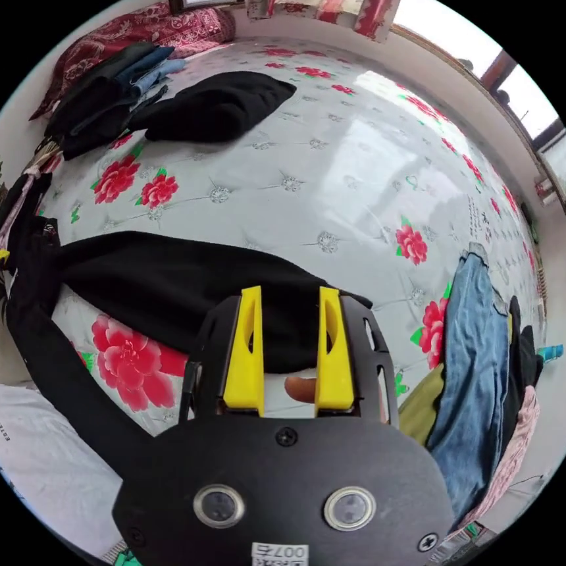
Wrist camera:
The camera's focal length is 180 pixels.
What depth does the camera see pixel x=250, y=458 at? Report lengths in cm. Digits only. 3.6
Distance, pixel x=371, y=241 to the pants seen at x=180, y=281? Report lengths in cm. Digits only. 31.8
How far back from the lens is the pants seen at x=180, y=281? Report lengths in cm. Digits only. 24.5
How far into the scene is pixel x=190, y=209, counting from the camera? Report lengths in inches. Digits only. 11.2
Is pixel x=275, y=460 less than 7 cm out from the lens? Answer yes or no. yes
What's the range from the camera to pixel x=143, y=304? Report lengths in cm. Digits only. 23.0
